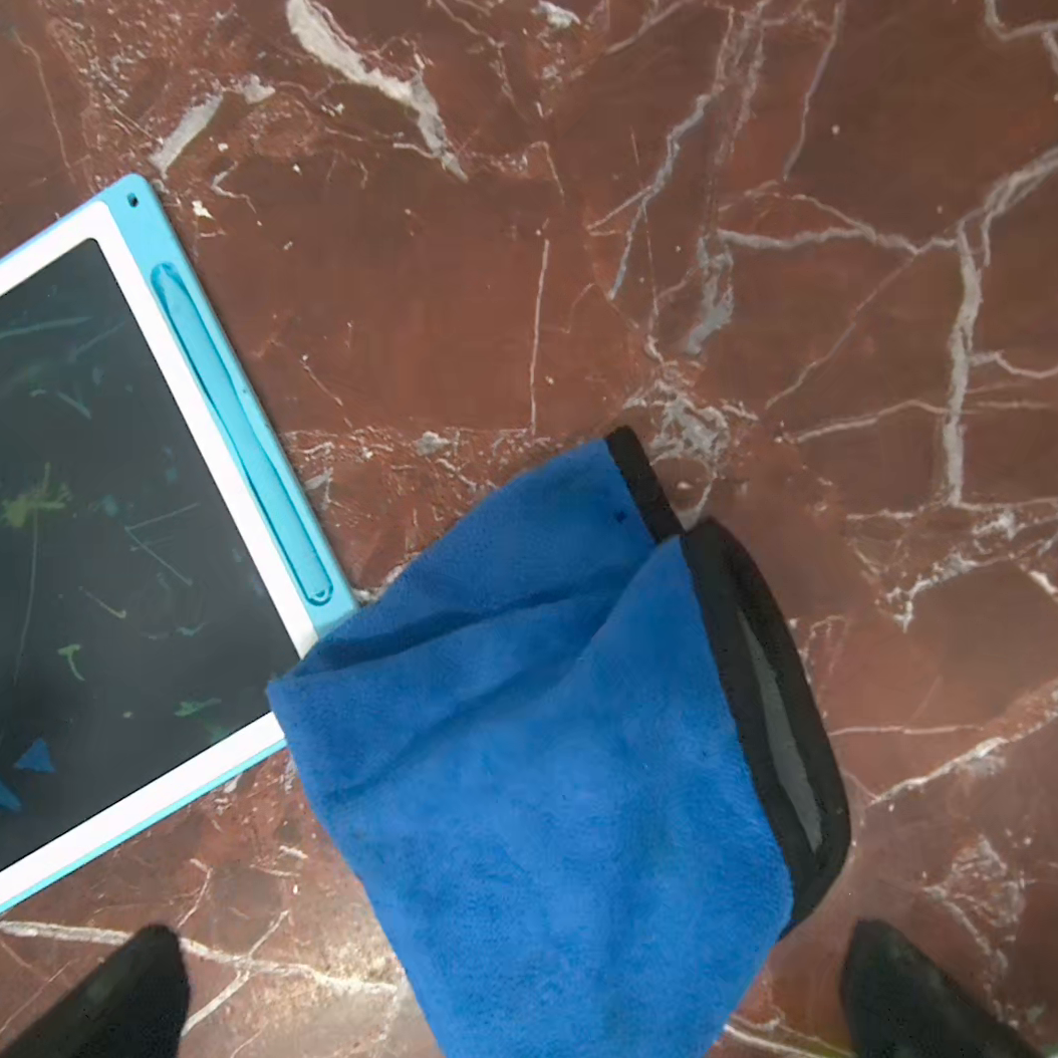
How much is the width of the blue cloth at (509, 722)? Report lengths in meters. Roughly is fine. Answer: 0.12 m
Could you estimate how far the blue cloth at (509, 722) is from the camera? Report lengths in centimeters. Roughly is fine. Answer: 19 cm
